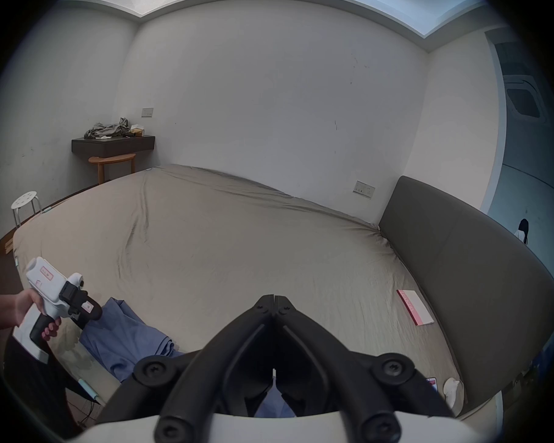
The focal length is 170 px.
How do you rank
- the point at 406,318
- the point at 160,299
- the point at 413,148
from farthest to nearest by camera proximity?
1. the point at 413,148
2. the point at 406,318
3. the point at 160,299

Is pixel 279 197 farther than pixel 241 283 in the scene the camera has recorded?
Yes

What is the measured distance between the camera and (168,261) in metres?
0.458

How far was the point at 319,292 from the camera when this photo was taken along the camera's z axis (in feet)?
1.744

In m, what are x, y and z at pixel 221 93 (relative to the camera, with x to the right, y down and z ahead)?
(-0.444, -1.055, 1.124)

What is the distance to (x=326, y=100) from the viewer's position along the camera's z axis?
3.498ft

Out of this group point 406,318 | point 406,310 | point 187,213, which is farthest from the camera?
point 187,213

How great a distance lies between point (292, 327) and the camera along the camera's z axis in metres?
0.074

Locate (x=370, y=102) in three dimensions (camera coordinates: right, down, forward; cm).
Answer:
(72.1, -91.5, 101.1)

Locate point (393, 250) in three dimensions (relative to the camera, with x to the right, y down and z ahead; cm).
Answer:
(80.5, 19.7, 101.9)

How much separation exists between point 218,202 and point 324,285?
68.4 centimetres

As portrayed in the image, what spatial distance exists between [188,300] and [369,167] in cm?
142.9

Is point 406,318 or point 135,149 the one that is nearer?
point 406,318

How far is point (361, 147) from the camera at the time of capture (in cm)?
117.1

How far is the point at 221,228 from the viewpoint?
70.3 centimetres

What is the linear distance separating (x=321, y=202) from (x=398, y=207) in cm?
62.5

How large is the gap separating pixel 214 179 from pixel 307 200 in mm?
752

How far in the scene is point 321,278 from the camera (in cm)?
60.3

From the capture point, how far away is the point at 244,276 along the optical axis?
509 millimetres

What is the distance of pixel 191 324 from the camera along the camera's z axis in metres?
0.319

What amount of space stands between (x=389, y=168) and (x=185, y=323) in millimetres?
1578

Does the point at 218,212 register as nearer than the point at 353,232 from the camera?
Yes

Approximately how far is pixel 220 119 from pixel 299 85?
0.683 m
